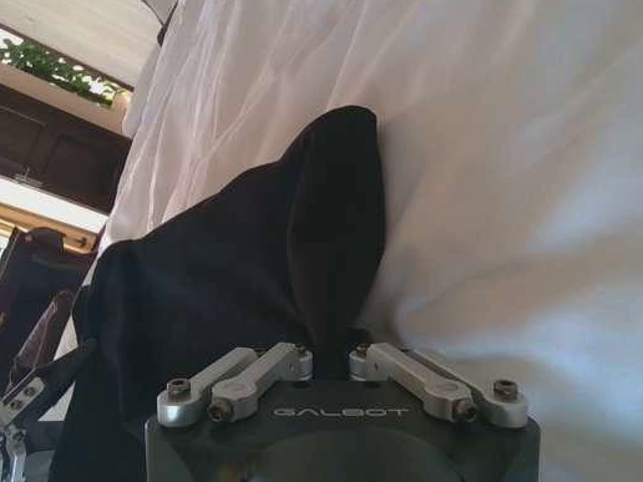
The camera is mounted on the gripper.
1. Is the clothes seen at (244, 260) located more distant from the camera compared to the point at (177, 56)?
No.
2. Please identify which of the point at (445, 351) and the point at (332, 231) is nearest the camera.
point at (445, 351)
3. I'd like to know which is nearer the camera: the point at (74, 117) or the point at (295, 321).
point at (295, 321)
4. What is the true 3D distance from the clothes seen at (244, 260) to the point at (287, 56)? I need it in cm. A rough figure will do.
20
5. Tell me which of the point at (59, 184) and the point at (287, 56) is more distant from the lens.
point at (59, 184)
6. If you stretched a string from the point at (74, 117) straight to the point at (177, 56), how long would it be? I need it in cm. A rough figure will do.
453
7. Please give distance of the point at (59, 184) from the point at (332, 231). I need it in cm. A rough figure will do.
493
